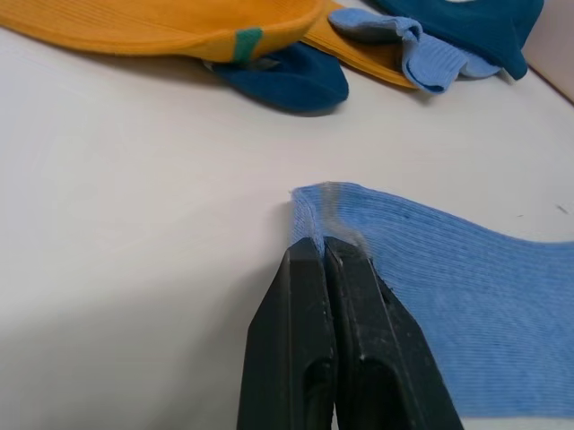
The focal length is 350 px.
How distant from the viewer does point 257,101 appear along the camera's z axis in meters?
0.174

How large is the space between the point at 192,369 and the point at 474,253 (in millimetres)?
116

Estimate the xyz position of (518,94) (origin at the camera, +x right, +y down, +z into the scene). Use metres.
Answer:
(0.214, -0.112, 0.323)

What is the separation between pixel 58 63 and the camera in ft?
0.469

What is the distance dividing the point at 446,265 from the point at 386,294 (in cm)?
7.5

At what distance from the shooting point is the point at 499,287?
140mm

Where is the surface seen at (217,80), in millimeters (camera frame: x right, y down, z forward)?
(-34, -66, 173)

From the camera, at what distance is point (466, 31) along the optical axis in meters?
0.302

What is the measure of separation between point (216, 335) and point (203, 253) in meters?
0.026

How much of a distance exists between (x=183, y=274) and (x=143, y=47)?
0.309ft

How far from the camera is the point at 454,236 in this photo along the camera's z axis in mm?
140

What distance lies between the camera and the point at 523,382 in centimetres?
11.8

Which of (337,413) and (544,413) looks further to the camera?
(544,413)

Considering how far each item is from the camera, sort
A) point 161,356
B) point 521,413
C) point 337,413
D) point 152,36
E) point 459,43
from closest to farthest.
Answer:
point 337,413 < point 161,356 < point 521,413 < point 152,36 < point 459,43

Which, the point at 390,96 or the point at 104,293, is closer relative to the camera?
the point at 104,293

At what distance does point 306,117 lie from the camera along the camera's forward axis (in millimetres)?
181

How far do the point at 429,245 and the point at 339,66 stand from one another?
12.2 cm

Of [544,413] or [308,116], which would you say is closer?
[544,413]

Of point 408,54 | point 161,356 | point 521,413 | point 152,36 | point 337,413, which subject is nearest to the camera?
point 337,413

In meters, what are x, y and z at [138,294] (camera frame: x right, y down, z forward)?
(-0.042, 0.022, 0.098)

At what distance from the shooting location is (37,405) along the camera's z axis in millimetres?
77

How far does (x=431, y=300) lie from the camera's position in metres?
0.122

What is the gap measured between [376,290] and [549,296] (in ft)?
0.414
